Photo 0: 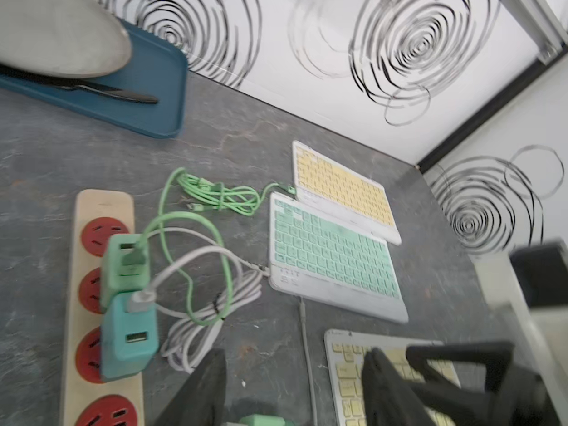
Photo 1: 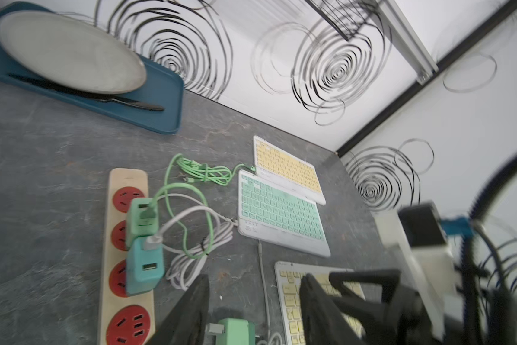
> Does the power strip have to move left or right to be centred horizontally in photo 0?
right
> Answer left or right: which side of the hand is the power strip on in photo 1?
left
